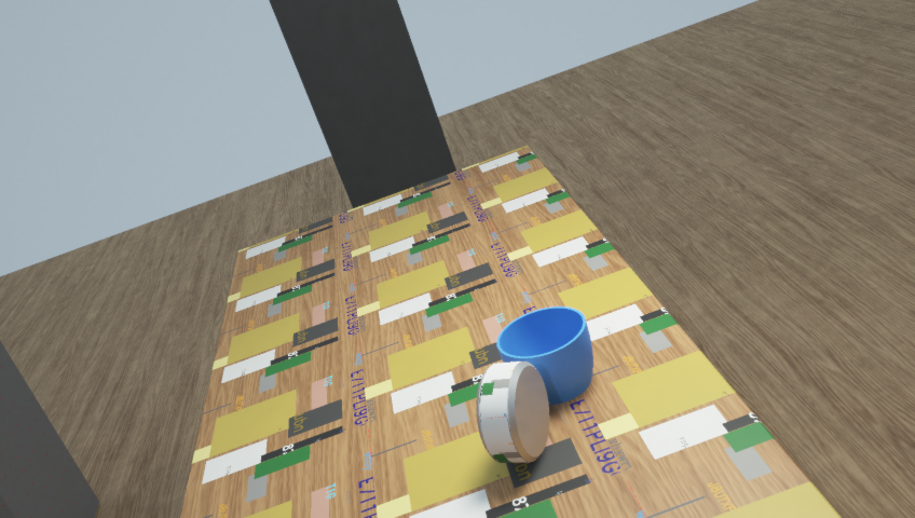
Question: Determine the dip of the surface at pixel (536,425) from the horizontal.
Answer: 90 degrees

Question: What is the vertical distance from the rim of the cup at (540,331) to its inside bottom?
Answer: 5.7 cm

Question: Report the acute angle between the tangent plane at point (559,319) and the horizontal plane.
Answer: 88 degrees

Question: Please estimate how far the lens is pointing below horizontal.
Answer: 23 degrees

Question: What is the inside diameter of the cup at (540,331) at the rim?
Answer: 8.1 cm

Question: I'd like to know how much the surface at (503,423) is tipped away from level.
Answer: 65 degrees

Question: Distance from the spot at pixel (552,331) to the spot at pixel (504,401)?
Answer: 17.0 cm

